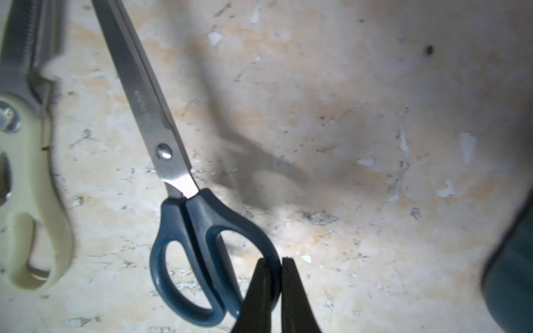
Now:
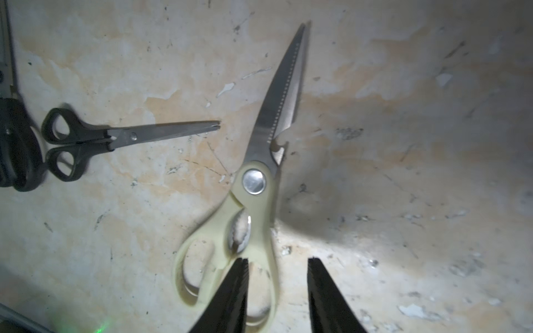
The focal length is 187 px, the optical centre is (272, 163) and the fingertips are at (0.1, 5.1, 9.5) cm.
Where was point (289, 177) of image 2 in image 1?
[69, 119]
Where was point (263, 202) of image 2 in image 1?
[24, 144]
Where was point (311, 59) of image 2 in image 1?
out of view
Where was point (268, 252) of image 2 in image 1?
[39, 200]
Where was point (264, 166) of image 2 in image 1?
[20, 101]
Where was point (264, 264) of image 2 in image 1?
[35, 213]
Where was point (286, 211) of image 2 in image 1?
[72, 158]
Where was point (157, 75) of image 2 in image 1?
out of view
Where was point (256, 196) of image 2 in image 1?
[11, 136]
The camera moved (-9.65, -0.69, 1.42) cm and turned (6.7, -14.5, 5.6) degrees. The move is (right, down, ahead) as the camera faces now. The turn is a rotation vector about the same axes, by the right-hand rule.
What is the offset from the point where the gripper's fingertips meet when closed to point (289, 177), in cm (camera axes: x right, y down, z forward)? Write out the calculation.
Same point in image 1: (69, 119)
Lens distortion: small
Without the rotation = (69, 119) rotated by (-6.7, 14.5, -5.6) degrees = (151, 162)
Parallax in x = 151 − 289 = -138 px
Pixels from centre = 151 − 272 = -121 px
Depth = (focal length × move right − pixels from centre × move ahead) / parallax = (187 × (-9.65) − (-121) × 1.42) / (-138) = (-1804.55 − (-171.82)) / (-138) = -1632.73 / (-138) = 11.8 cm
Right of the camera = (x − centre x) × depth / focal length = (289 − 272) × 11.8 / 187 = 1.1 cm
Down from the camera = (y − centre y) × depth / focal length = (177 − 163) × 11.8 / 187 = 0.9 cm
From the fingertips = (right, down, depth) − fingertips = (1.1, 0.9, 11.8) − (0.1, 5.1, 9.5) = (1.0, -4.2, 2.3) cm
Would closing now pinch that exact spot? no
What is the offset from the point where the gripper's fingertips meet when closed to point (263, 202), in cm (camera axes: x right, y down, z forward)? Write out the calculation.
Same point in image 1: (24, 144)
Lens distortion: small
Without the rotation = (24, 144) rotated by (-6.7, 14.5, -5.6) degrees = (123, 185)
Parallax in x = 123 − 263 = -140 px
Pixels from centre = 123 − 272 = -149 px
Depth = (focal length × move right − pixels from centre × move ahead) / parallax = (187 × (-9.65) − (-149) × 1.42) / (-140) = (-1804.55 − (-211.58)) / (-140) = -1592.97 / (-140) = 11.4 cm
Right of the camera ≈ -0.5 cm
Down from the camera ≈ 2.2 cm
From the fingertips = (right, down, depth) − fingertips = (-0.5, 2.2, 11.4) − (0.1, 5.1, 9.5) = (-0.6, -2.9, 1.9) cm
Would closing now pinch that exact spot? no
